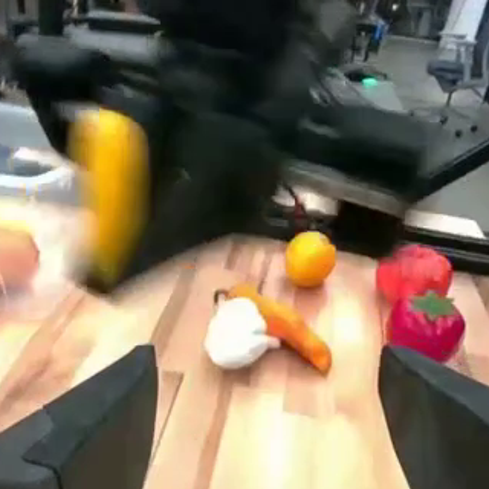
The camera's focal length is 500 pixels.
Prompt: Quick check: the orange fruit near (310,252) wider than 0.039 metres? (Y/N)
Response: Y

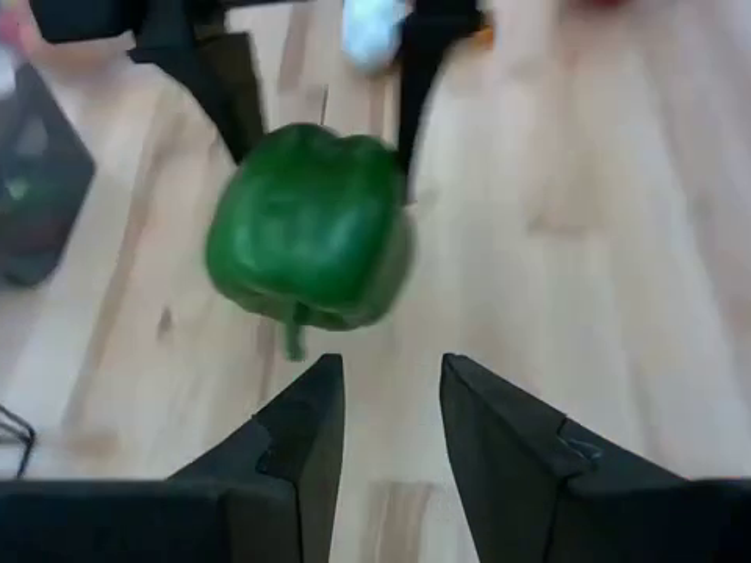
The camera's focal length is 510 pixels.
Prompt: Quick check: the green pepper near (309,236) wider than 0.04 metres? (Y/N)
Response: Y

